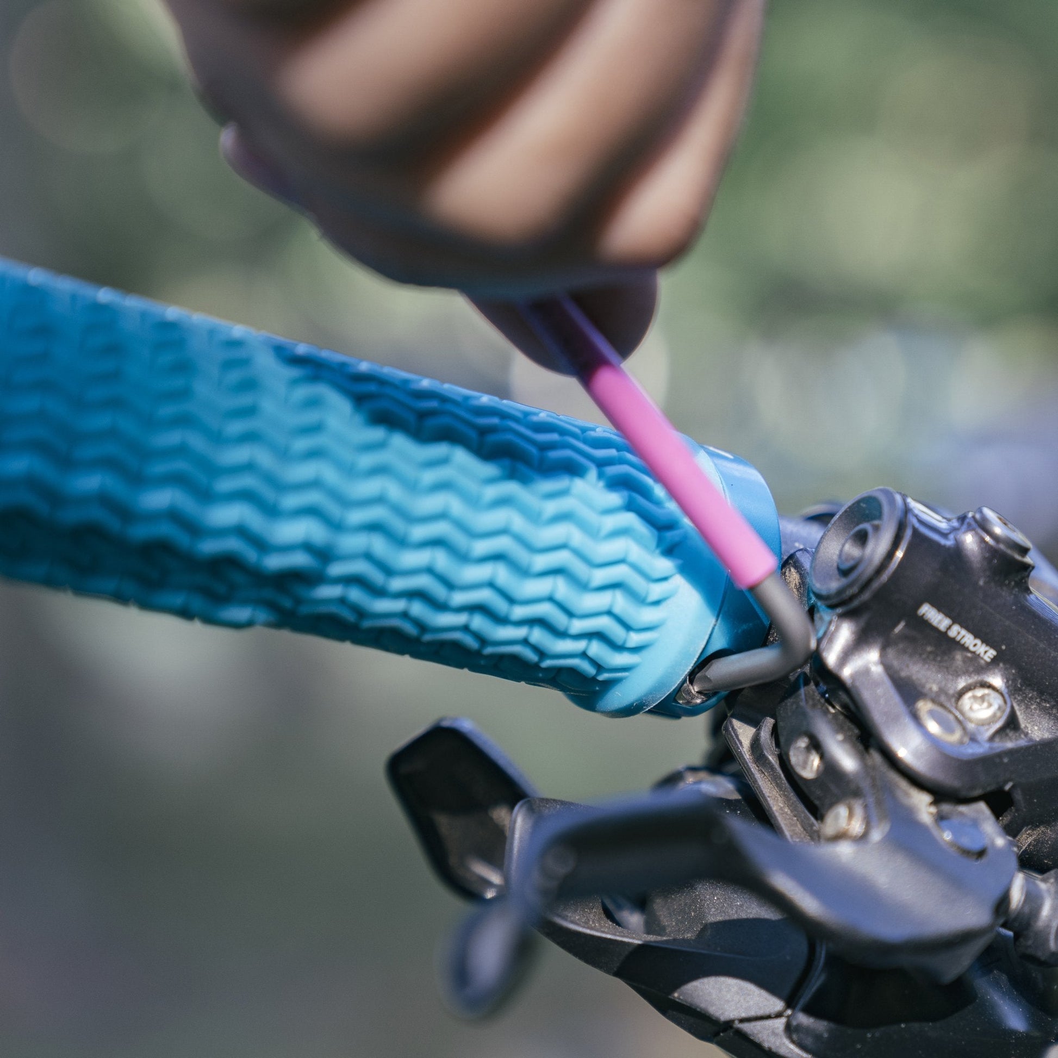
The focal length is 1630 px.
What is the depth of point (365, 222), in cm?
18.5
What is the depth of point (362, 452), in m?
0.210
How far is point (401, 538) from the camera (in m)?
0.209
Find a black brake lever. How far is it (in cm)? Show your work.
Pixel: (800, 881)
Edge pixels: (466, 922), (1012, 881)
Size in the image = √((1012 - 466)² + (922 - 881)²) = 548 px
Physical size ≈ 6.3 cm
Depth = focal length · physical size / size in the image = 1630 · 6.3 / 548 = 18.7 cm
